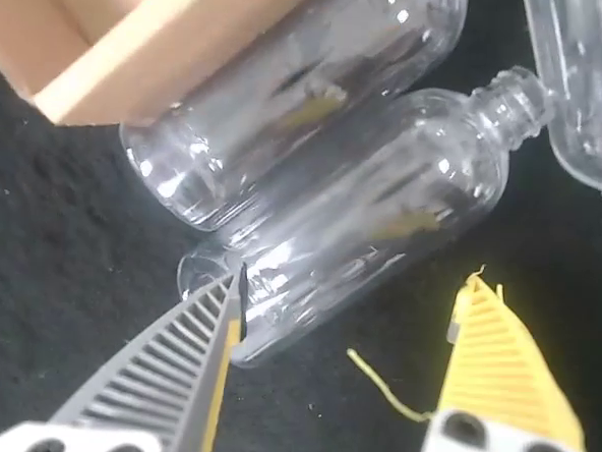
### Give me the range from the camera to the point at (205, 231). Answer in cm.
About 16.6 cm

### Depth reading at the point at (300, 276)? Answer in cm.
About 15.6 cm

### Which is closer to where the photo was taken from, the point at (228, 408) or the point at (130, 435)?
The point at (130, 435)

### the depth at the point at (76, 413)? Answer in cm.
About 8.0 cm

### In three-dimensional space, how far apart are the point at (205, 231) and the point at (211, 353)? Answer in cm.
About 7.3 cm

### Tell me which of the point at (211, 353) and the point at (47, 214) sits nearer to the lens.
The point at (211, 353)

